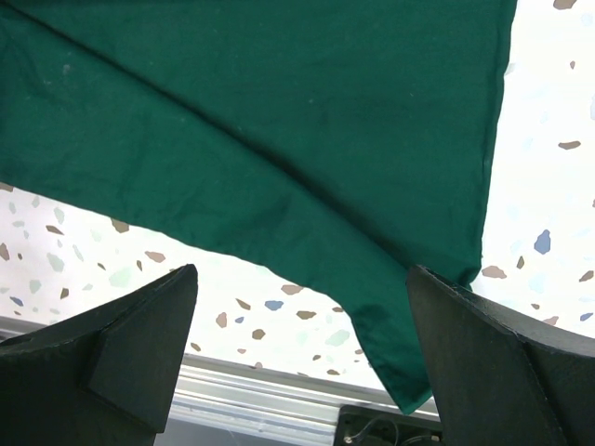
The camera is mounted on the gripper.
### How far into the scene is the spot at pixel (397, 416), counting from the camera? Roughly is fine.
From the look of it, the spot at pixel (397, 416) is 388mm from the camera.

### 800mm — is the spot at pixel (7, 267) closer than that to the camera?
Yes.

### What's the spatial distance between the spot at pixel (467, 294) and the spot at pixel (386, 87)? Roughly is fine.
Taking depth into account, the spot at pixel (467, 294) and the spot at pixel (386, 87) are 192mm apart.

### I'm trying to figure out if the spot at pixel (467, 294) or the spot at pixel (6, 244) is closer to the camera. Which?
Of the spot at pixel (467, 294) and the spot at pixel (6, 244), the shallower in depth is the spot at pixel (467, 294).

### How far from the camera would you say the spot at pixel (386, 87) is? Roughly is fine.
From the viewpoint of this photo, the spot at pixel (386, 87) is 258mm away.

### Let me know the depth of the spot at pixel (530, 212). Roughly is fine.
The depth of the spot at pixel (530, 212) is 282mm.

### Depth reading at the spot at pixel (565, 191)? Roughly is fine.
Relative to the camera, the spot at pixel (565, 191) sits at a depth of 273mm.

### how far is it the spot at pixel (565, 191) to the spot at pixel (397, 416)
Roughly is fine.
Measured point to point, the spot at pixel (565, 191) and the spot at pixel (397, 416) are 275mm apart.

